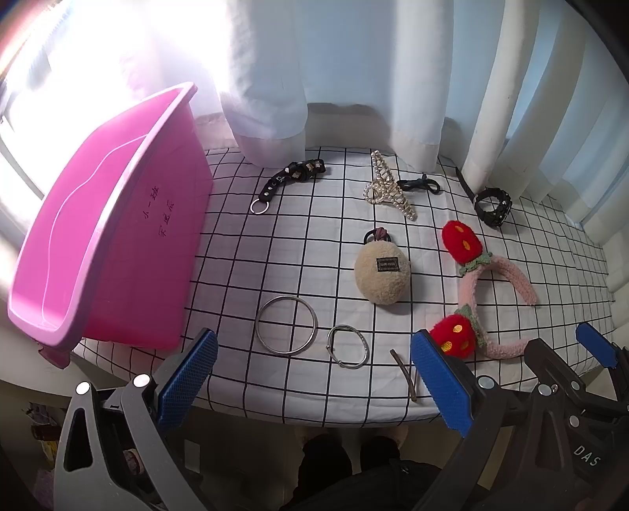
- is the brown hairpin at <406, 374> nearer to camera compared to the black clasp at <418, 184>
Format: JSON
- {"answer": true}
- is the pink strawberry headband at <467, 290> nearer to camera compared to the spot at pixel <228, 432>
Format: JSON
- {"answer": true}
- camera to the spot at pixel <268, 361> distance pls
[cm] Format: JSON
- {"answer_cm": 26.0}
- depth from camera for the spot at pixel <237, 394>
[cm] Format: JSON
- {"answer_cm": 24.2}
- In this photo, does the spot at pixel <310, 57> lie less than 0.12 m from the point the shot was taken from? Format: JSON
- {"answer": false}
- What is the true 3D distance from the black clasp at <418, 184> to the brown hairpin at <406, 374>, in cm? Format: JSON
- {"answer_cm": 28.5}
